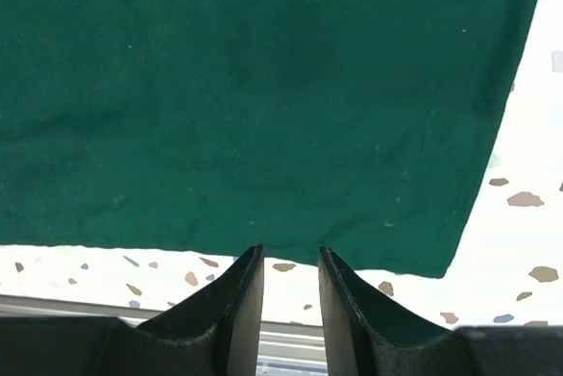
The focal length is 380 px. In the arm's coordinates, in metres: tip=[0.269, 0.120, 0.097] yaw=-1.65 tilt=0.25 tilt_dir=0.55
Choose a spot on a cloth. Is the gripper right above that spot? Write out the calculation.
Cloth: at (296, 112)
Where the gripper would land: (314, 146)
Error right in the picture ~ -0.011 m
Error up in the picture ~ 0.020 m
Picture right, in the arm's axes = (cos(yaw), sin(yaw)) = (cos(-1.65), sin(-1.65)) = (-0.079, -0.997)
Picture up, in the arm's axes = (-sin(yaw), cos(yaw)) = (0.997, -0.079)
Move = error right * picture right + error up * picture up = -0.011 * (-0.079, -0.997) + 0.020 * (0.997, -0.079) = (0.021, 0.009) m
Target = tip + move = (0.269, 0.120) + (0.021, 0.009) = (0.290, 0.129) m
Length of the move = sqrt(0.021**2 + 0.009**2) = 0.023 m
Lined up (within 0.02 m)? 0.023 >= 0.02, so no
